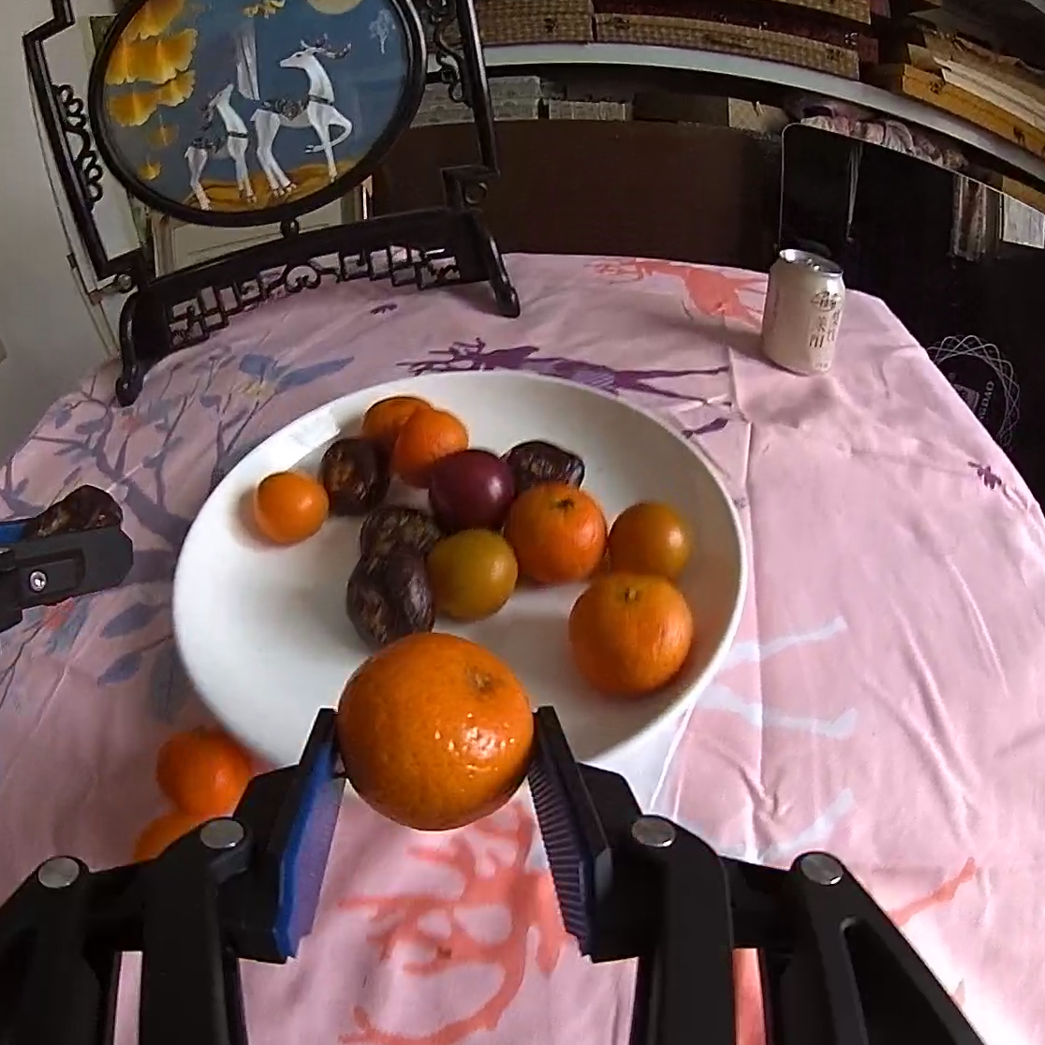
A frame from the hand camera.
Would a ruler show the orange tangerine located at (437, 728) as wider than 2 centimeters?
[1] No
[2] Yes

[2]

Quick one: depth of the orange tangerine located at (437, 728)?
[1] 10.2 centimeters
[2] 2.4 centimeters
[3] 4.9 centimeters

[1]

